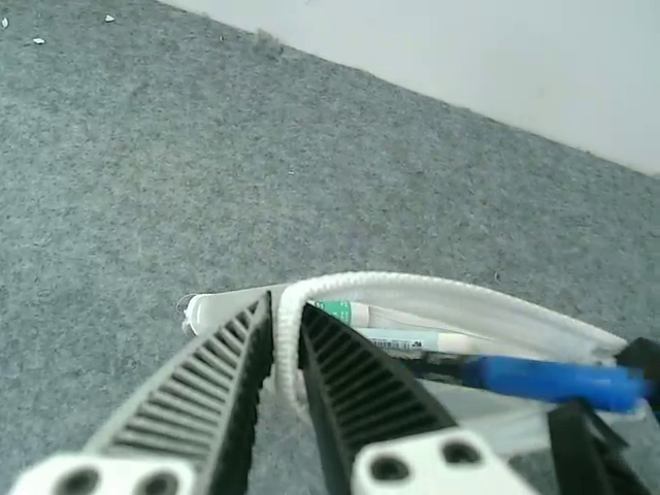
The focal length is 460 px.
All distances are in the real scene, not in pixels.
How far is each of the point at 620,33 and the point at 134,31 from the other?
40.2cm

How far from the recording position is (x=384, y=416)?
0.086 m

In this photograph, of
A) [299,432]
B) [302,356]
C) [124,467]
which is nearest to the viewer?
[124,467]

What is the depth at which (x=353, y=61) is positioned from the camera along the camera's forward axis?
433mm

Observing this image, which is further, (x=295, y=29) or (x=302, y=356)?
(x=295, y=29)

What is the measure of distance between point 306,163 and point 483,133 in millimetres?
158

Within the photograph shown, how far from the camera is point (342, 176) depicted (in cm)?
36.0

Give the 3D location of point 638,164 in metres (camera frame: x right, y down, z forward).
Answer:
(0.281, -0.079, 0.422)

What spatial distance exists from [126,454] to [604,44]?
17.20 inches

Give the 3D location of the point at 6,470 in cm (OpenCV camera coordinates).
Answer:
(-17.3, 11.8, 24.7)

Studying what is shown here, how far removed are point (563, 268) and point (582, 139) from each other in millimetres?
151

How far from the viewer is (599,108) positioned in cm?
40.5

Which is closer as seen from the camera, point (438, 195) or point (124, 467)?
point (124, 467)

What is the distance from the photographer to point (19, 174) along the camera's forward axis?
1.087ft

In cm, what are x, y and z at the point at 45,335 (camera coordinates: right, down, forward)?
(-17.1, 5.1, 28.3)

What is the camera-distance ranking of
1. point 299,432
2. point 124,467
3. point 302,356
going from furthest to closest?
point 299,432, point 302,356, point 124,467

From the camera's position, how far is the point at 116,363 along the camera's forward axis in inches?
11.00

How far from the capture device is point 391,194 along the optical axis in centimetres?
35.7

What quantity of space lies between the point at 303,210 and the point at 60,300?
17.0 centimetres

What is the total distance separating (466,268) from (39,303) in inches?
11.13

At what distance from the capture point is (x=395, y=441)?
0.079 metres

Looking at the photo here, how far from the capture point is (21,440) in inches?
10.04
